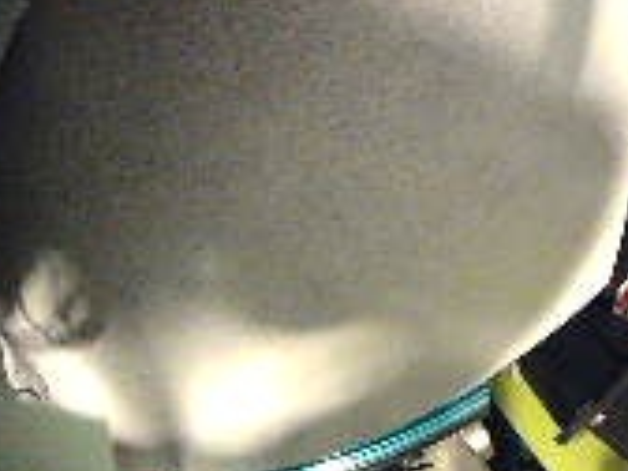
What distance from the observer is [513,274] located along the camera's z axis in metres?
0.087

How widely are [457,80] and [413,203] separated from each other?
1.23 inches

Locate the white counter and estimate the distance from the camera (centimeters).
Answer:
(323,121), 5.3 centimeters

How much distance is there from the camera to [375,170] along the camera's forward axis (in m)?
0.059

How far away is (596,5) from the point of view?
0.123 ft

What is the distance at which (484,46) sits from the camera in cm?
4.6

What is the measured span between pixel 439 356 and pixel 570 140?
0.094 m

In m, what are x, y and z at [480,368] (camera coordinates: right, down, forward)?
(0.076, 0.069, 0.118)

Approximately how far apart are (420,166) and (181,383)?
0.321 ft

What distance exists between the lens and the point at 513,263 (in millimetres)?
83

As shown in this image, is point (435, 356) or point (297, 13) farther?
point (435, 356)

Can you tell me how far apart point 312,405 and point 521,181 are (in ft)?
0.355

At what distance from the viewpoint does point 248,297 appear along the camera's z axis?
0.072 m

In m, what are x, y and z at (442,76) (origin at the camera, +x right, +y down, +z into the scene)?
(0.026, -0.034, 0.049)

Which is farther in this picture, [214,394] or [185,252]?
[214,394]

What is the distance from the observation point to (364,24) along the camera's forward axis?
0.142 feet

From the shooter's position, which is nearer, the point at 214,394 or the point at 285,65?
the point at 285,65

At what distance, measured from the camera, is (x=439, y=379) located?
4.43 inches
